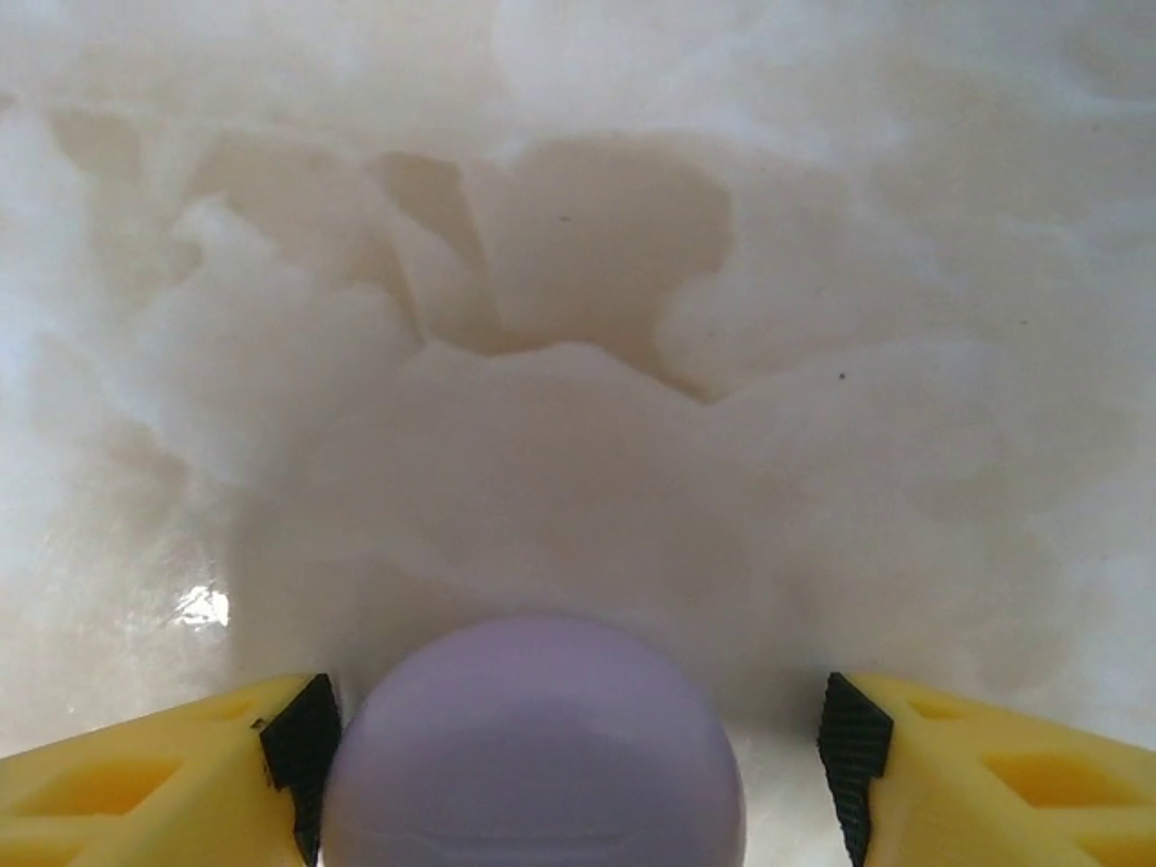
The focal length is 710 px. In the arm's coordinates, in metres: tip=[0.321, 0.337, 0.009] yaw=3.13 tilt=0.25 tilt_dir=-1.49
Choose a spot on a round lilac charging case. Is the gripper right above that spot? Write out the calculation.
Round lilac charging case: pixel (531, 741)
Going straight down, the gripper lands at: (583, 709)
Error right in the picture ≈ -0.005 m
Error up in the picture ≈ 0.007 m, after correcting for the viewing angle (in raw pixels, the point is below the landing spot)
Picture right, in the arm's axes = (cos(yaw), sin(yaw)) = (cos(3.13), sin(3.13)) = (-1.000, 0.012)
Picture up, in the arm's axes = (-sin(yaw), cos(yaw)) = (-0.012, -1.000)
Move = error right × picture right + error up × picture up = -0.005 × (-1.000, 0.012) + 0.007 × (-0.012, -1.000) = (0.005, -0.007) m
Goal = tip + move = (0.321, 0.337) + (0.005, -0.007) = (0.326, 0.330) m
Length of the move = √(0.005² + (-0.007)²) = 0.009 m
Lined up (within 0.02 m)? 0.009 < 0.02, so yes
